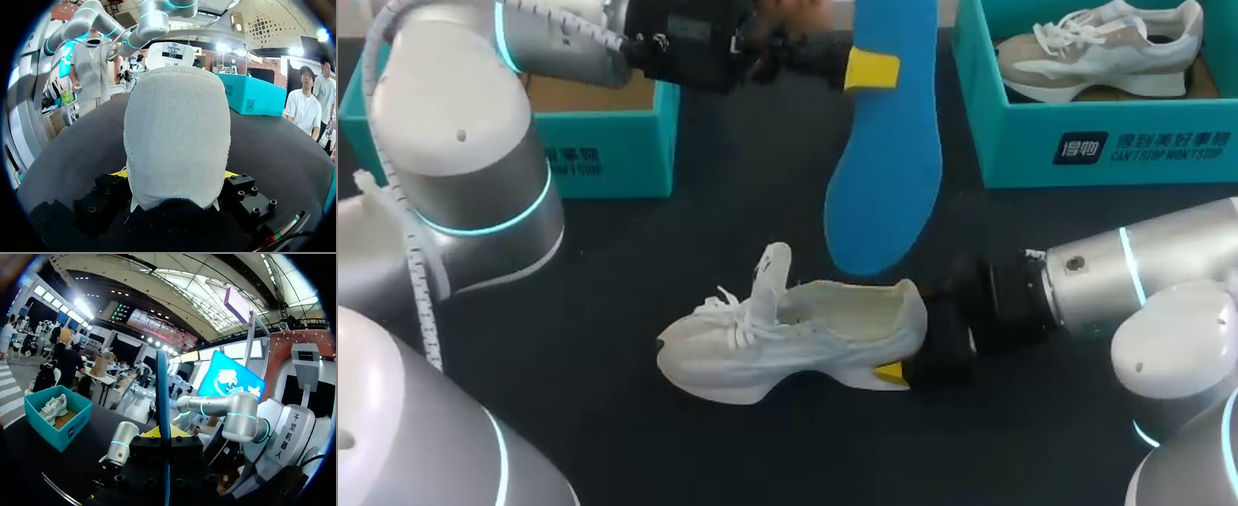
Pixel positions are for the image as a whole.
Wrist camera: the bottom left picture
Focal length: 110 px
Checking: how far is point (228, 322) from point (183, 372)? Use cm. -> 371.3 centimeters.
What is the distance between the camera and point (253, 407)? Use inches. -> 11.0 inches.
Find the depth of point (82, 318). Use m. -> 4.442 meters.
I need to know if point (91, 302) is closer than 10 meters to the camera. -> Yep.
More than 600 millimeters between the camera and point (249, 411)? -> Nope.
